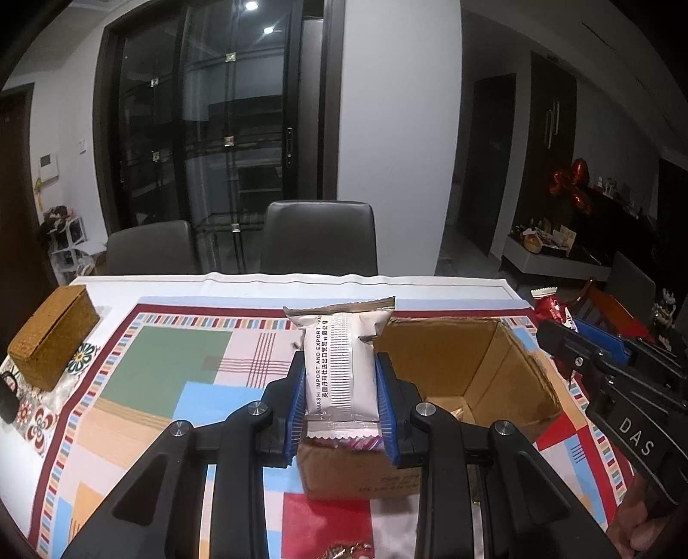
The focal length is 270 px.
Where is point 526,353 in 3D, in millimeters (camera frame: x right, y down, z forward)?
(197, 64, 226)

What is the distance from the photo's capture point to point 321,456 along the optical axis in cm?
14.7

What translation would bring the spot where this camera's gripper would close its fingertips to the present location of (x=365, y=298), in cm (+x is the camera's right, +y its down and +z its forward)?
(5.4, -2.2, 43.7)

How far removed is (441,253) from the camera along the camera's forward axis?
2010 millimetres

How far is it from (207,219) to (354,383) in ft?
5.335

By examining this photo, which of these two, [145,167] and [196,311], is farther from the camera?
[145,167]

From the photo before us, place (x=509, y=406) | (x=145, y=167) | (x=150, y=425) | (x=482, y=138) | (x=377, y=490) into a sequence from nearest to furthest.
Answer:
(x=377, y=490), (x=509, y=406), (x=150, y=425), (x=145, y=167), (x=482, y=138)

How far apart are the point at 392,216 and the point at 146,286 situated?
1.149m

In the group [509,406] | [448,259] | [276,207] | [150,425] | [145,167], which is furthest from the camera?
[448,259]

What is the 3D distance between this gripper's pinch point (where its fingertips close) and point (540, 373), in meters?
0.214

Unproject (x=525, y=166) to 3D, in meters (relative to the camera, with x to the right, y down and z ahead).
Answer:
(1.678, -1.147, 1.765)

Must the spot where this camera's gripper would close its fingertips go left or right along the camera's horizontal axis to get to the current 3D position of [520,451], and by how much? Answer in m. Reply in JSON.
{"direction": "right", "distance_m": 0.049}

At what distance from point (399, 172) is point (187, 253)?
3.331ft

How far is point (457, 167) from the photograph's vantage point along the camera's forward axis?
2.990 metres

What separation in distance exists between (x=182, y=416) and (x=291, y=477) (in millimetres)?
180

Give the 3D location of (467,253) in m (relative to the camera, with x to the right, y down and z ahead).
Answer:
(1.382, -0.432, 2.643)

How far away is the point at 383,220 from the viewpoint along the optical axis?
1328 mm

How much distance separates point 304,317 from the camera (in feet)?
0.371

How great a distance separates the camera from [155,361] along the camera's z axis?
1.224ft

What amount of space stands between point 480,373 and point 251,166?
1403mm

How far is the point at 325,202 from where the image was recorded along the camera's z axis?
2.817ft

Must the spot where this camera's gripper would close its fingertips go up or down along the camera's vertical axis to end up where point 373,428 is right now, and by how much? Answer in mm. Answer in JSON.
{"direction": "down", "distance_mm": 18}

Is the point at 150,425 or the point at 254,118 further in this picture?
the point at 254,118

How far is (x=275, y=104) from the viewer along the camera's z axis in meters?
1.072

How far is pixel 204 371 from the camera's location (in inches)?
14.68

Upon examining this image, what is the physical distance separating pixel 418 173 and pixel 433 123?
27.6cm

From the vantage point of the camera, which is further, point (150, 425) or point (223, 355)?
point (223, 355)
